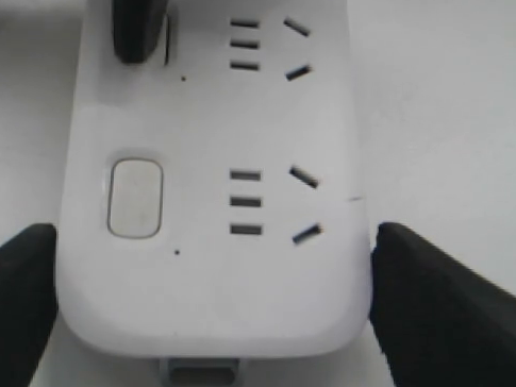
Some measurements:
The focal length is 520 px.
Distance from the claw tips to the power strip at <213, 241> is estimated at 1.1 cm.
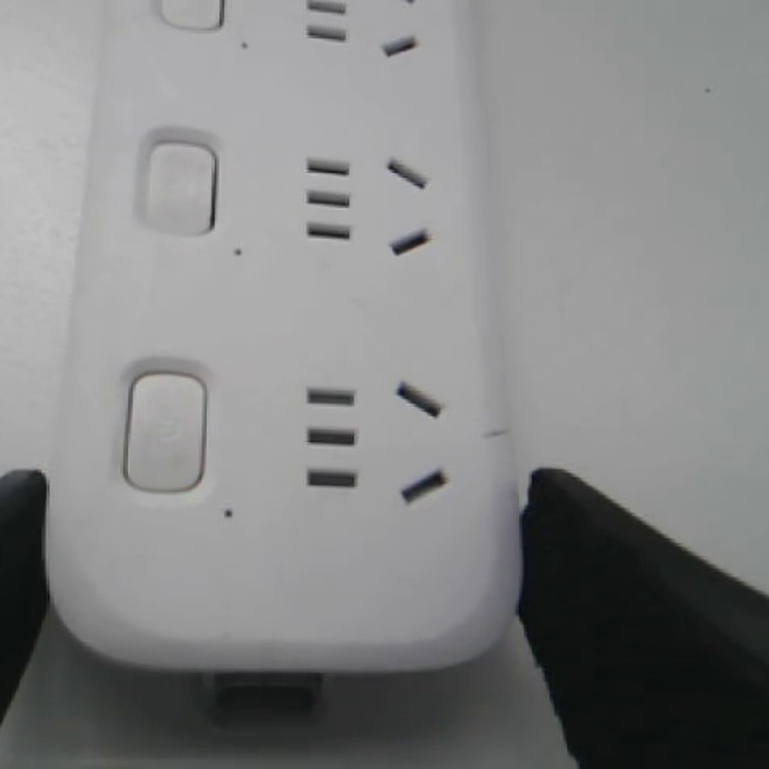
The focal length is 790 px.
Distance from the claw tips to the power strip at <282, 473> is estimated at 1.4 cm.
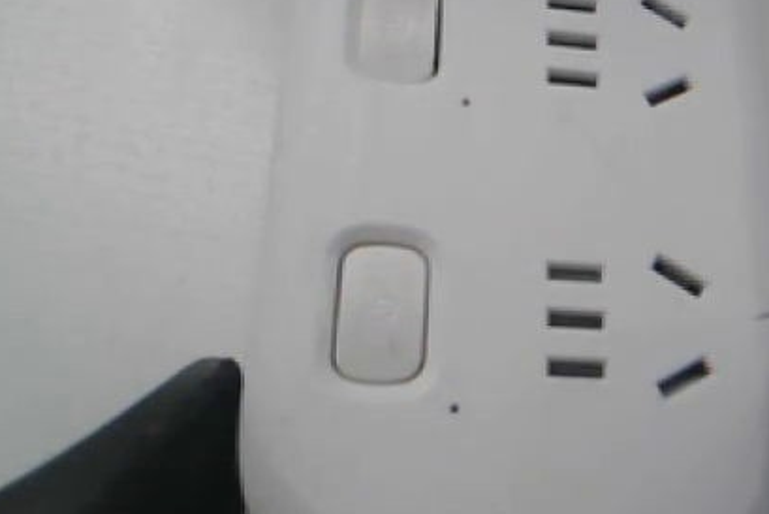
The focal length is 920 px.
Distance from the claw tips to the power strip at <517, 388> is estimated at 1.3 cm.
